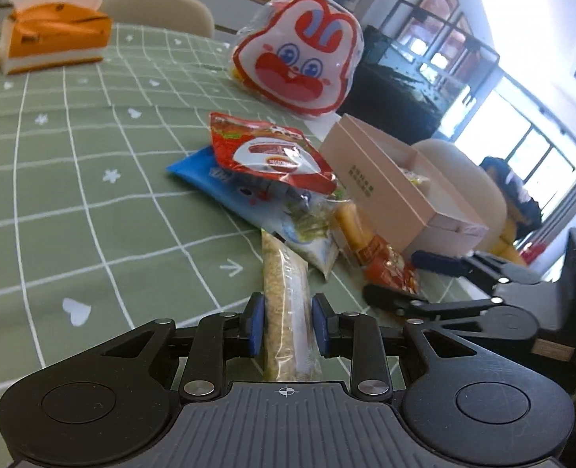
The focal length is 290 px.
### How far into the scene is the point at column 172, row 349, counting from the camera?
Roughly 8.4 centimeters.

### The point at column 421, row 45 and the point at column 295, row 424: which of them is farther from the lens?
I'd go with the point at column 421, row 45.

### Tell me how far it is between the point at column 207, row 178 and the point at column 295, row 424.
Roughly 19.4 centimeters.

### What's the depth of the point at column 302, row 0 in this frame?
Estimated at 36.2 centimeters.

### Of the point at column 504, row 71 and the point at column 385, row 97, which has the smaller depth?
Closer: the point at column 385, row 97

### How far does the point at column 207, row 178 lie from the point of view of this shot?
Somewhere near 21.6 centimeters.

